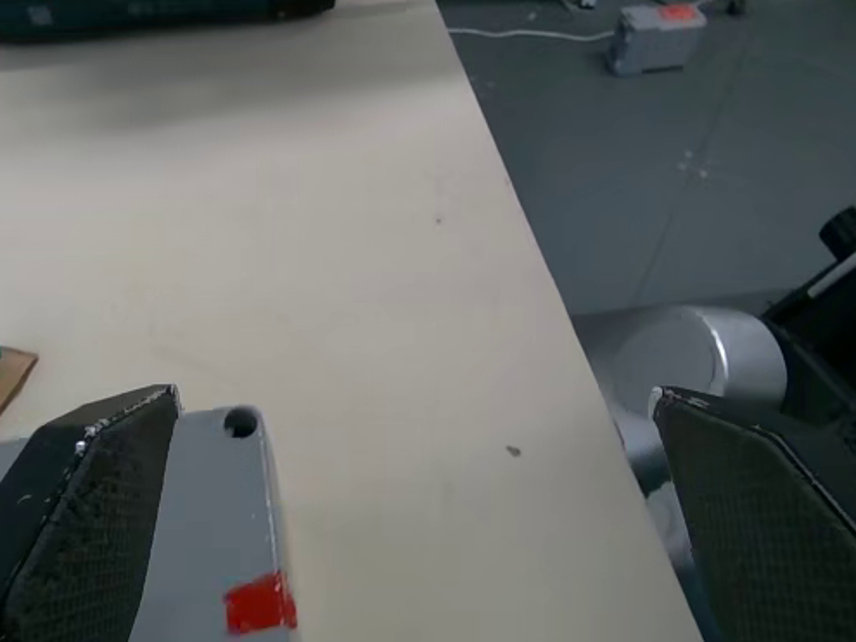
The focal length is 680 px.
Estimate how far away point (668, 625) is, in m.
0.185
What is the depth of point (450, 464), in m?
0.210
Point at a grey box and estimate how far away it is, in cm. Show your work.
Pixel: (656, 35)
Edges: (612, 41), (700, 37)
Size in pixels = sqrt((700 - 612)^2 + (41 - 37)^2) = 88 px
Physical size ≈ 18.0 cm
Depth = focal length * physical size / size in pixels = 680 * 18.0 / 88 = 139.1 cm
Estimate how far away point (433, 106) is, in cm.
30.1
